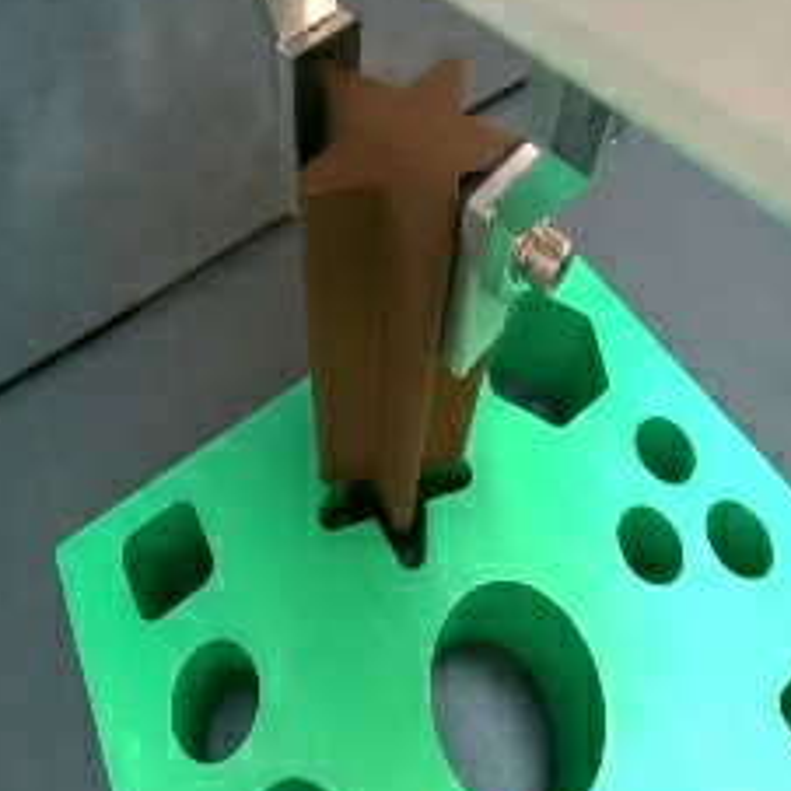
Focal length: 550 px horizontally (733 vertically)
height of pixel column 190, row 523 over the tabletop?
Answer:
Its height is 36 mm.
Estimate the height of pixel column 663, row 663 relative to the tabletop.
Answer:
It's 47 mm up.
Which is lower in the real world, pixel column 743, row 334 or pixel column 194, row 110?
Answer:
It's pixel column 743, row 334.
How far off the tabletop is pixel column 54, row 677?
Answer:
It's 0 mm up.
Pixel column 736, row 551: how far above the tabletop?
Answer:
It's 34 mm up.
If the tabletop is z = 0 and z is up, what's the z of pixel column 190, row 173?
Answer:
Its height is 33 mm.
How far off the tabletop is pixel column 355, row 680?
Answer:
Its height is 47 mm.
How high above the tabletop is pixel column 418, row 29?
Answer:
It's 43 mm up.
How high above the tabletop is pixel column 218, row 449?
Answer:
It's 47 mm up.
